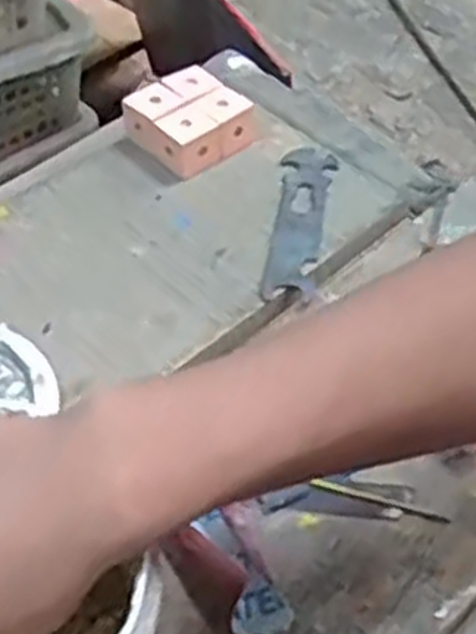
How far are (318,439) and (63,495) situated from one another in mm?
79

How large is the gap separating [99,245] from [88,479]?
29.8 centimetres

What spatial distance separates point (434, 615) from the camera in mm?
434

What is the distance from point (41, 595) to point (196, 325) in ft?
0.82

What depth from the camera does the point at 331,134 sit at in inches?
25.88

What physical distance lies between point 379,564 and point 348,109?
1.36 metres

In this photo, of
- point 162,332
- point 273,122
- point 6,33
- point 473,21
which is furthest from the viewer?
point 473,21

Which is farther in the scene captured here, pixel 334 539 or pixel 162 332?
pixel 162 332

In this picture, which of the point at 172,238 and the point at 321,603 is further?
the point at 172,238

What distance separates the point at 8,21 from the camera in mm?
771

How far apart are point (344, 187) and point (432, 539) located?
0.24 meters

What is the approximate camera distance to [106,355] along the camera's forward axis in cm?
52.5

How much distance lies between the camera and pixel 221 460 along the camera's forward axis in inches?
11.74

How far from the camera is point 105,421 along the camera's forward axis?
12.06 inches

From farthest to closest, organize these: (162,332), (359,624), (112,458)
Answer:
(162,332)
(359,624)
(112,458)

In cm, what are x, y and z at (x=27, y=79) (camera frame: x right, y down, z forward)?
(-18.4, -20.7, 82.5)

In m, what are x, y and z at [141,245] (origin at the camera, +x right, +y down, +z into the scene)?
(-0.058, -0.044, 0.577)

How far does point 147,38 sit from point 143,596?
942 millimetres

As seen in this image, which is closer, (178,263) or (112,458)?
(112,458)

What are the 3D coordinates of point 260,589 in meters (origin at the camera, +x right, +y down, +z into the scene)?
(0.011, 0.119, 0.433)

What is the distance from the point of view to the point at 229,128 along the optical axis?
622mm

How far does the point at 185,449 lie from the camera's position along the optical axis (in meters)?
0.30

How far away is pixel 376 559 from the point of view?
450mm
